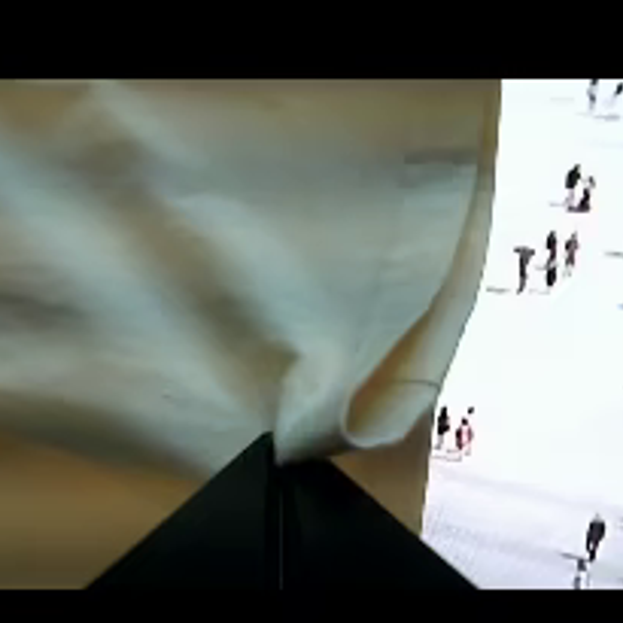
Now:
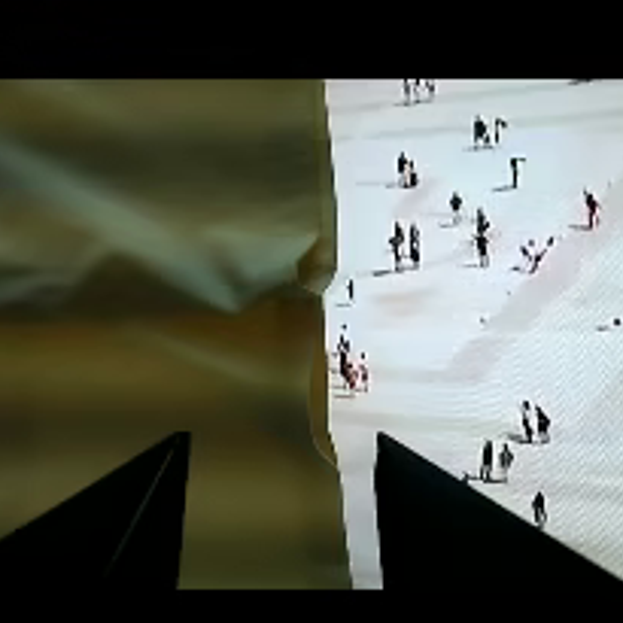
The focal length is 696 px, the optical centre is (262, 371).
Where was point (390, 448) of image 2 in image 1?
on the gripper
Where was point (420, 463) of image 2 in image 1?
on the gripper
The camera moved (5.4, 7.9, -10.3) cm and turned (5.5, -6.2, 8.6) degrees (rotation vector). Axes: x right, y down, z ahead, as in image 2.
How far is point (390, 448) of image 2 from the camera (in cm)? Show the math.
In image 1: it moves with the camera, so can't triangulate
Depth by eye ≈ 15.6 cm
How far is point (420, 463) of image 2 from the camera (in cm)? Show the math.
In image 1: it moves with the camera, so can't triangulate
Depth by eye ≈ 14.6 cm
